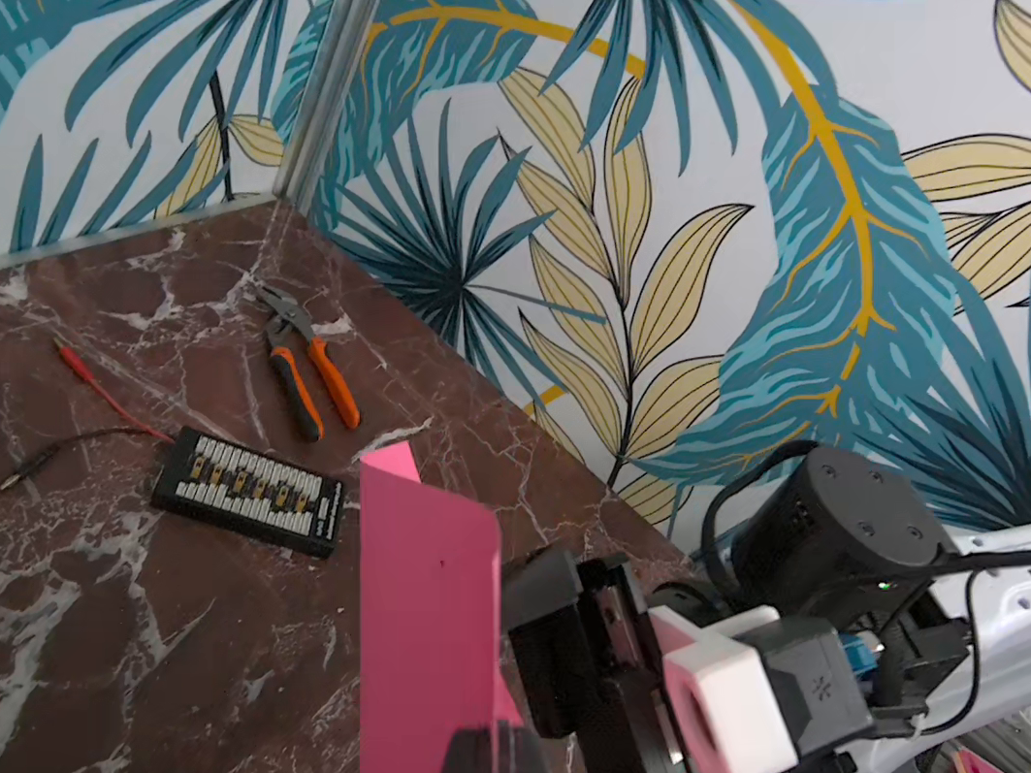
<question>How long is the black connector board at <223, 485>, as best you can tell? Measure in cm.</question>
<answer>around 14.2 cm</answer>
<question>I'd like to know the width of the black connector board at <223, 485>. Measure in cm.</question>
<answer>around 6.5 cm</answer>
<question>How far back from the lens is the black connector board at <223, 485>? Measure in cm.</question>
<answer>around 52.3 cm</answer>
